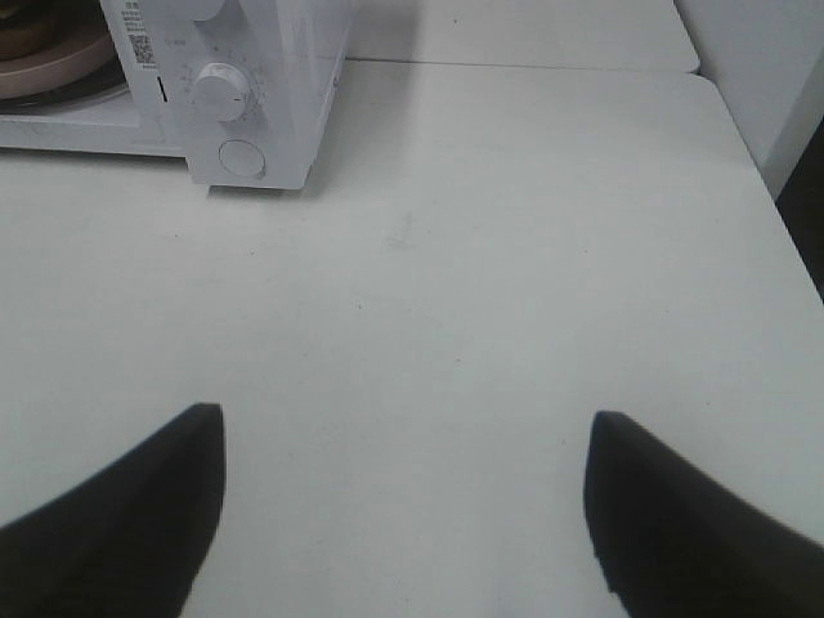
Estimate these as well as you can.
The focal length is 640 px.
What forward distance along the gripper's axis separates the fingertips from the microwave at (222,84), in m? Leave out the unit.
0.361
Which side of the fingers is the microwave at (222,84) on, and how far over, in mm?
left: 122
